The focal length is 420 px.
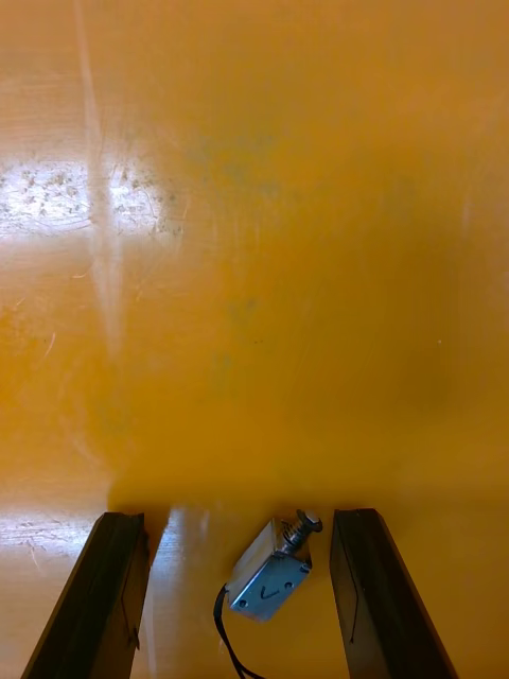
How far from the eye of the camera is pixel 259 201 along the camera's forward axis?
0.084m

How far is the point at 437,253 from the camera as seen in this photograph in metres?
0.087

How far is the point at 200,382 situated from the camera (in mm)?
93

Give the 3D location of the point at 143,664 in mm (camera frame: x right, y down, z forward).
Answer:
(-27, 89, 110)

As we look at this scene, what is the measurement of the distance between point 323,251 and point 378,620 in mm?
68

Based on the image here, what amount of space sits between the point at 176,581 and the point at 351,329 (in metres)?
0.076

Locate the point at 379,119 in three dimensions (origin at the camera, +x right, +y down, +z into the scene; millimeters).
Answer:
(26, -41, 81)

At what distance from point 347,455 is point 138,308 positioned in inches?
2.28

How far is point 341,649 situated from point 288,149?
4.89 inches

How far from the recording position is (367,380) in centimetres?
9.3

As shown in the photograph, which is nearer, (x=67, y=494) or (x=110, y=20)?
(x=110, y=20)

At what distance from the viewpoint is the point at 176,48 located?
0.078m

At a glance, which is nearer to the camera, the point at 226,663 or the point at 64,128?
the point at 64,128

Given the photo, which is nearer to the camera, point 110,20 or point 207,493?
point 110,20

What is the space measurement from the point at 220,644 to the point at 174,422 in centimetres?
6.4

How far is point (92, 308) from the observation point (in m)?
0.089

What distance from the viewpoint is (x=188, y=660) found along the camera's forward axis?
109 mm

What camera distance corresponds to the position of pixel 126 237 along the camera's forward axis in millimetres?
86

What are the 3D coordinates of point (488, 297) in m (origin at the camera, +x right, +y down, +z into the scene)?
(0.052, -0.007, 0.089)

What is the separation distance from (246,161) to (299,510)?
80 millimetres

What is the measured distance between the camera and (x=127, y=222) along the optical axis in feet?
0.279
